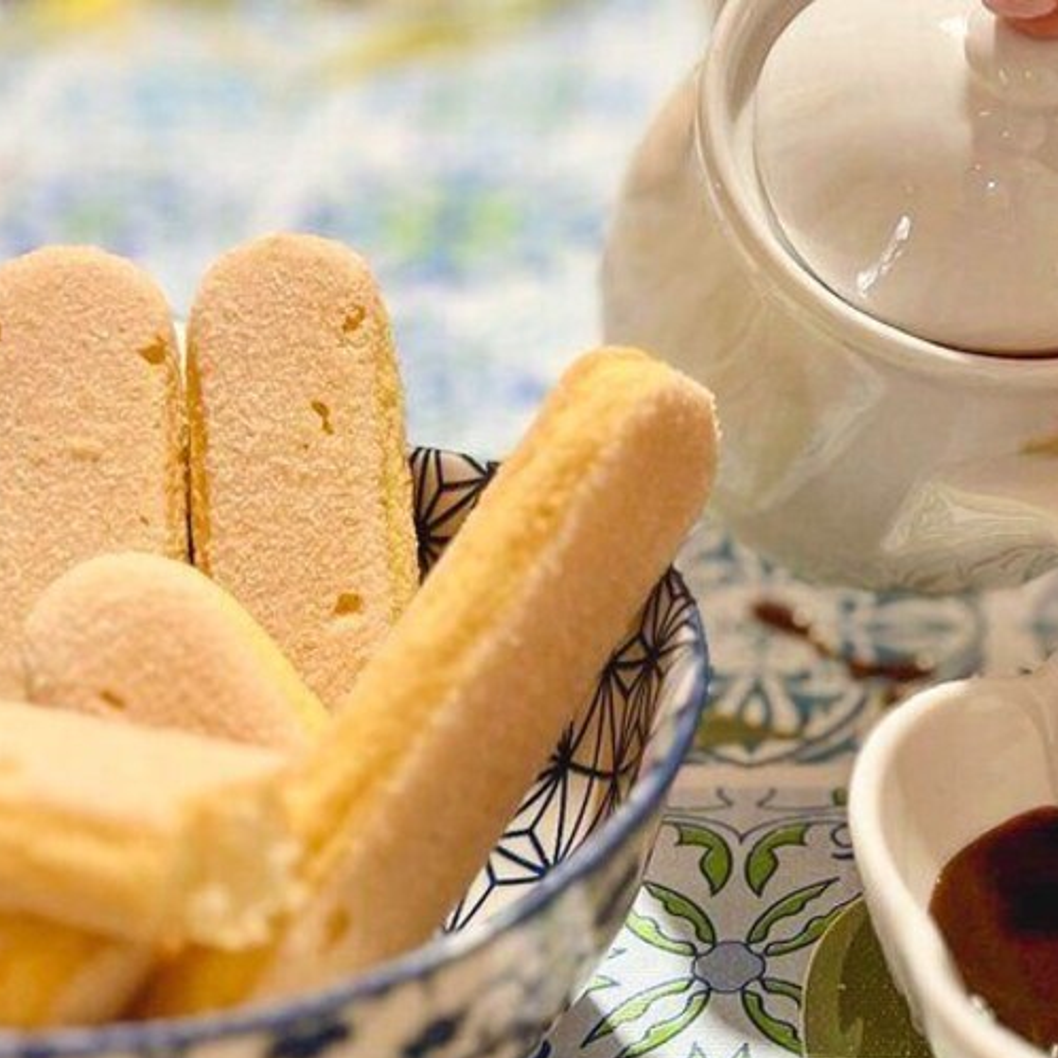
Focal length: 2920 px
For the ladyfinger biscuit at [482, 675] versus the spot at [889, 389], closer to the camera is the ladyfinger biscuit at [482, 675].
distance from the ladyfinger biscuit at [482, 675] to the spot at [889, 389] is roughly 3.1 in
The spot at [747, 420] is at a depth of 15.8 in.
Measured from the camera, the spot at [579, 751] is 14.6 in away.
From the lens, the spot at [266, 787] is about 11.8 in away.
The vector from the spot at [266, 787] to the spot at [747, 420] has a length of 4.6 in.
